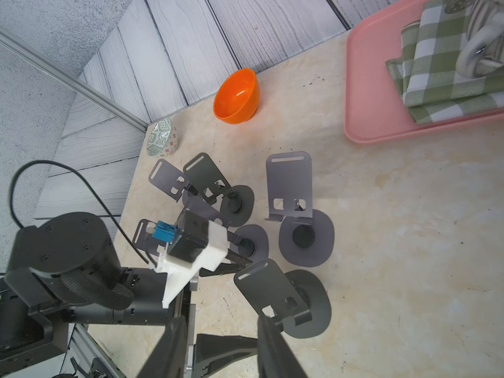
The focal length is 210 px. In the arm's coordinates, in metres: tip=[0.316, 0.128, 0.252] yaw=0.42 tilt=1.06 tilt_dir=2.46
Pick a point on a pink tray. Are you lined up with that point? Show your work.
Pink tray: pixel (378, 120)
Spot straight below the gripper: (345, 312)
Offset right in the picture ≈ 0.095 m
Offset up in the picture ≈ 0.234 m
Picture right, in the arm's axes = (cos(yaw), sin(yaw)) = (cos(0.42), sin(0.42)) = (0.913, 0.408)
Picture up, in the arm's axes = (-sin(yaw), cos(yaw)) = (-0.408, 0.913)
Move = offset right * picture right + offset up * picture up = 0.095 * (0.913, 0.408) + 0.234 * (-0.408, 0.913) = (-0.009, 0.252) m
Goal = tip + move = (0.316, 0.128) + (-0.009, 0.252) = (0.307, 0.380) m
Distance to move = sqrt((-0.009)^2 + 0.252^2) = 0.252 m
Lined up (within 0.02 m)? 0.252 >= 0.02, so no
